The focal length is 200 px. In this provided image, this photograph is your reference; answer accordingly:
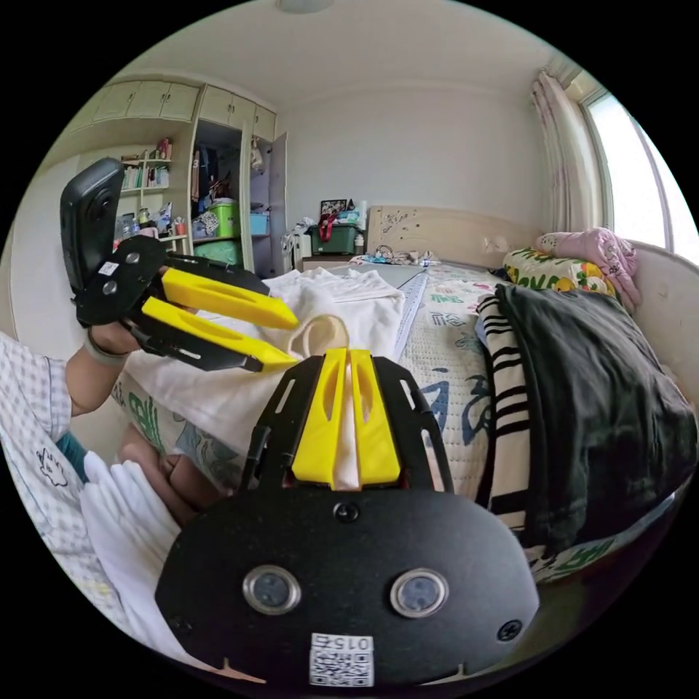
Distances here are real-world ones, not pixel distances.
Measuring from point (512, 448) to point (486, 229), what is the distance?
279.0cm

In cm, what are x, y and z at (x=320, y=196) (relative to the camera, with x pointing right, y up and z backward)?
(-41.5, 216.6, -232.4)

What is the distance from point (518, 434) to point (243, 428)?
0.791 ft

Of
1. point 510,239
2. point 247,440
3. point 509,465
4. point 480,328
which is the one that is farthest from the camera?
point 510,239

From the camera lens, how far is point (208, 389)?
0.20 metres

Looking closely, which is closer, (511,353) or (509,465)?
(509,465)

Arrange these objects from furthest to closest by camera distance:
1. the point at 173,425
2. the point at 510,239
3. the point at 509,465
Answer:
1. the point at 510,239
2. the point at 173,425
3. the point at 509,465

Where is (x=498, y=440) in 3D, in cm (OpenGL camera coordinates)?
(12.7, -7.4, -14.0)

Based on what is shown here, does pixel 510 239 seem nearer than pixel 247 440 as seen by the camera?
No

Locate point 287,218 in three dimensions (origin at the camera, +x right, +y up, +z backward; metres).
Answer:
(-0.913, 1.968, -2.522)

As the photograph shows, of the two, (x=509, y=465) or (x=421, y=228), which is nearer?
(x=509, y=465)

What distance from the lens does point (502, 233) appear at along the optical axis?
1819mm

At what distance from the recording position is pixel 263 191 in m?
2.44

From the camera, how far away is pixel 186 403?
0.620 ft

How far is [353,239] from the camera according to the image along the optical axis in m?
2.26

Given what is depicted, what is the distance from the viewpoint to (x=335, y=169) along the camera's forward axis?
2.09 m

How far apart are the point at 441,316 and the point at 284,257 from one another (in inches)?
94.33

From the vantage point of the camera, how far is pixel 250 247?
239.1 cm

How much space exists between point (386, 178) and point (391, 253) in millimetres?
1173

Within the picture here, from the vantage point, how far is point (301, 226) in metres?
2.18

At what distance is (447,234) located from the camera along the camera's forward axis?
2.06m

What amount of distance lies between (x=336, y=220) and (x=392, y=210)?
724 mm

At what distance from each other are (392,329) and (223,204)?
2.89 meters
